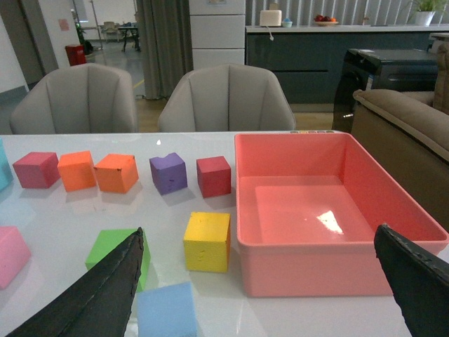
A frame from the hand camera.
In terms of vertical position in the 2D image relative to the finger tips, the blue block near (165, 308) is further down.
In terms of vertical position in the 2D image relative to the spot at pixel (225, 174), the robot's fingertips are further down.
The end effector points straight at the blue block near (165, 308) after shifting 70 mm left and 198 mm down.
